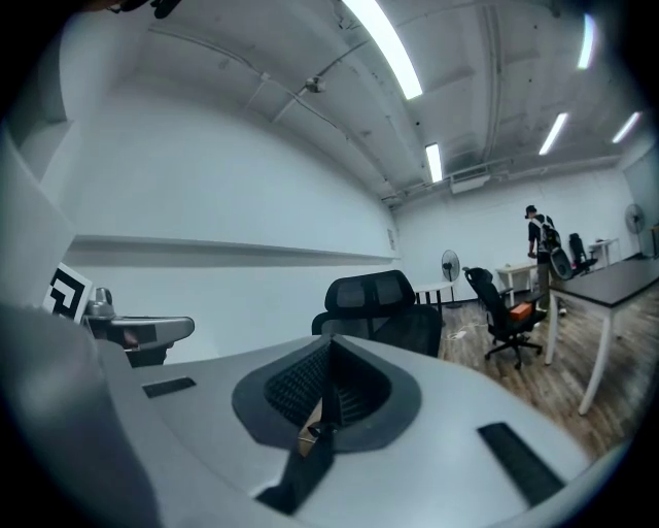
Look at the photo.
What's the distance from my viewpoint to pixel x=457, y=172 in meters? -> 2.47 metres
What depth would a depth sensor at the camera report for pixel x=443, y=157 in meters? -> 2.43 metres
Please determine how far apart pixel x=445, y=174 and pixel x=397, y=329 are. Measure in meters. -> 3.83 metres
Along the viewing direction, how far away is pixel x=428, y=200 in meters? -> 3.54 metres
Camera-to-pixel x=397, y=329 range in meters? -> 0.53 metres
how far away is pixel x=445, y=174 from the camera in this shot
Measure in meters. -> 2.72 metres
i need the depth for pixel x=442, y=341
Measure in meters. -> 1.75 metres
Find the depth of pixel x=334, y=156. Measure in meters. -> 2.22 metres
